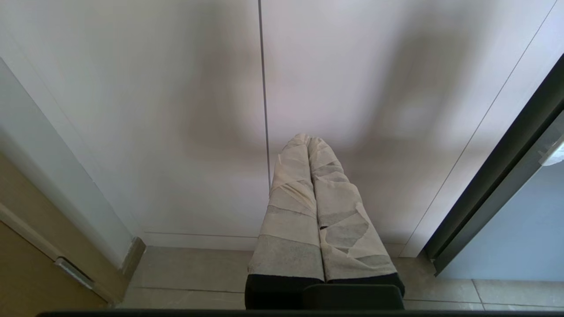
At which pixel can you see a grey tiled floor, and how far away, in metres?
(x=190, y=278), 1.032 m
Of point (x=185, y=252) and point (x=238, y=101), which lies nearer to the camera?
point (x=238, y=101)
